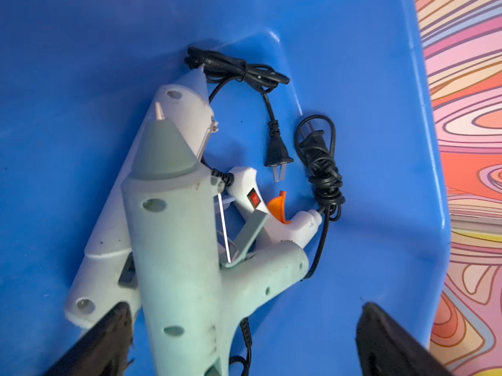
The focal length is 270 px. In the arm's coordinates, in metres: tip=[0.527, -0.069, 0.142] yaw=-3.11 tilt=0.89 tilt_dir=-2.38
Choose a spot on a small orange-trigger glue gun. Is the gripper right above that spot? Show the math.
Small orange-trigger glue gun: pixel (249, 195)
Where the gripper would land: (186, 287)
Gap right in the picture ≈ 0.094 m
Gap up in the picture ≈ 0.036 m
Picture right, in the arm's axes = (cos(yaw), sin(yaw)) = (cos(-3.11), sin(-3.11)) = (-1.000, -0.032)
Picture up, in the arm's axes = (-sin(yaw), cos(yaw)) = (0.032, -1.000)
Move = gap right · picture right + gap up · picture up = 0.094 · (-1.000, -0.032) + 0.036 · (0.032, -1.000) = (-0.093, -0.039) m
Target = tip + move = (0.527, -0.069) + (-0.093, -0.039) = (0.434, -0.108) m
Distance to move = √((-0.093)² + (-0.039)²) = 0.101 m
Lined up (within 0.02 m)? 0.101 ≥ 0.02, so no
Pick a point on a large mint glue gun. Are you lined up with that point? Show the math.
Large mint glue gun: pixel (178, 262)
Where the gripper would land: (186, 287)
Gap right in the picture ≈ -0.006 m
Gap up in the picture ≈ 0.012 m
Picture right, in the arm's axes = (cos(yaw), sin(yaw)) = (cos(-3.11), sin(-3.11)) = (-1.000, -0.032)
Picture up, in the arm's axes = (-sin(yaw), cos(yaw)) = (0.032, -1.000)
Move = gap right · picture right + gap up · picture up = -0.006 · (-1.000, -0.032) + 0.012 · (0.032, -1.000) = (0.006, -0.012) m
Target = tip + move = (0.527, -0.069) + (0.006, -0.012) = (0.533, -0.081) m
Distance to move = √(0.006² + (-0.012)²) = 0.013 m
Lined up (within 0.02 m)? 0.013 < 0.02, so yes
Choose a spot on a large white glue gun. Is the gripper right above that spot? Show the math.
Large white glue gun: pixel (106, 237)
Where the gripper would land: (186, 287)
Gap right in the picture ≈ -0.021 m
Gap up in the picture ≈ 0.018 m
Picture right, in the arm's axes = (cos(yaw), sin(yaw)) = (cos(-3.11), sin(-3.11)) = (-1.000, -0.032)
Picture up, in the arm's axes = (-sin(yaw), cos(yaw)) = (0.032, -1.000)
Move = gap right · picture right + gap up · picture up = -0.021 · (-1.000, -0.032) + 0.018 · (0.032, -1.000) = (0.022, -0.017) m
Target = tip + move = (0.527, -0.069) + (0.022, -0.017) = (0.549, -0.086) m
Distance to move = √(0.022² + (-0.017)²) = 0.028 m
Lined up (within 0.02 m)? 0.028 ≥ 0.02, so no
